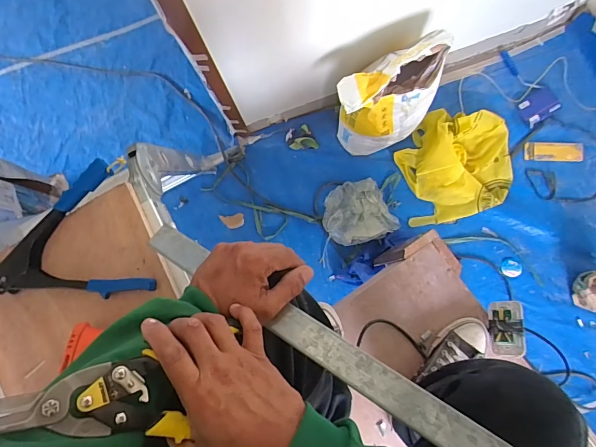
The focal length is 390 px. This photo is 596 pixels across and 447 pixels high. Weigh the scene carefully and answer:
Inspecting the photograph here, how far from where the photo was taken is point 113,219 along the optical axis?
1.858 feet

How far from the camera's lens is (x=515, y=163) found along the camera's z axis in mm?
1488

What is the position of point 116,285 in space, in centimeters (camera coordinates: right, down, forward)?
(-25.6, 8.7, 53.9)

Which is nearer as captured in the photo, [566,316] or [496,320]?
[496,320]

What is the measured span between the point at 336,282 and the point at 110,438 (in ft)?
3.89

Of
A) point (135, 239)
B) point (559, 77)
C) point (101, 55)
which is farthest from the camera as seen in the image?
point (101, 55)

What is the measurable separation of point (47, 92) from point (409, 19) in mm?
1455

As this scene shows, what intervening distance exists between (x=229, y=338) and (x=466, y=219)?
1.28 meters

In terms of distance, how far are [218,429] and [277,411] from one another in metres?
0.05

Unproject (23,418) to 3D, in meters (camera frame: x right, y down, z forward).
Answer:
(-0.208, 0.147, 0.285)

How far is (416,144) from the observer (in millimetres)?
1495

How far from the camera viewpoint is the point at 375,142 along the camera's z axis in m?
1.40

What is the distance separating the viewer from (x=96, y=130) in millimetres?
1603

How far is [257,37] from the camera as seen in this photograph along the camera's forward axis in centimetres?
103.7

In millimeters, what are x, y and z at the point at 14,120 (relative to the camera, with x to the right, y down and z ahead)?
(-1207, -437, 1622)

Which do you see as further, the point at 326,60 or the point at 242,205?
the point at 242,205

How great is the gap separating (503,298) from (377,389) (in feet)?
3.90

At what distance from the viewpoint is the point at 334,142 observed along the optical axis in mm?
1530

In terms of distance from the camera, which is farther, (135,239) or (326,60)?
(326,60)

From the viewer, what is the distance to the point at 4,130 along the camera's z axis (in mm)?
1619

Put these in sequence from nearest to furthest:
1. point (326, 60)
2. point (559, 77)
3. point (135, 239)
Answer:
point (135, 239), point (326, 60), point (559, 77)

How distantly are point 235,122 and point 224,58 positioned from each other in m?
0.36

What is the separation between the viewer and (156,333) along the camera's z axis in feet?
1.11
